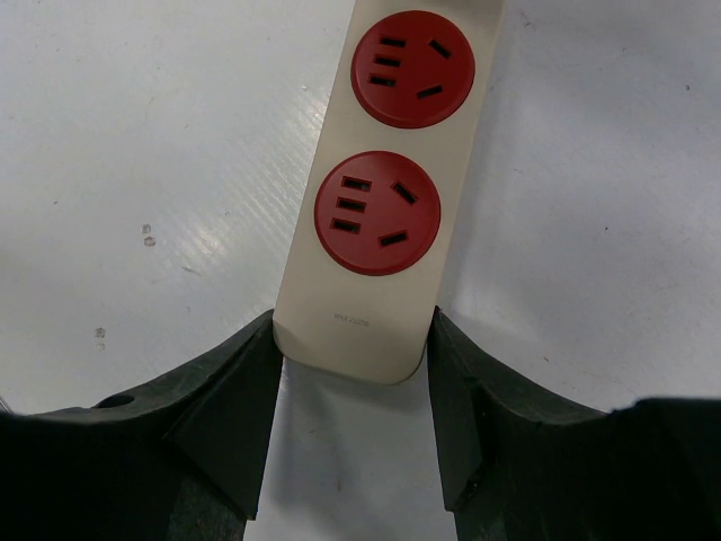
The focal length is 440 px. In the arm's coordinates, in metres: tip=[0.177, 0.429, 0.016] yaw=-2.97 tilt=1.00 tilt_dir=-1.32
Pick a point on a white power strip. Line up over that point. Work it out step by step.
White power strip: at (352, 324)
Where the gripper would land: (353, 323)
Error right in the image ≈ 0.003 m
Error up in the image ≈ -0.001 m
Image right, in the arm's axes = (cos(yaw), sin(yaw)) = (cos(-2.97), sin(-2.97)) = (-0.985, -0.171)
Image up, in the arm's axes = (-sin(yaw), cos(yaw)) = (0.171, -0.985)
Move = error right × image right + error up × image up = 0.003 × (-0.985, -0.171) + (-0.001) × (0.171, -0.985) = (-0.003, 0.000) m
Goal = tip + move = (0.177, 0.429) + (-0.003, 0.000) = (0.174, 0.429) m
Length of the move = √((-0.003)² + 0.000²) = 0.003 m
Lined up before the move (within 0.02 m)? 0.003 < 0.02, so yes
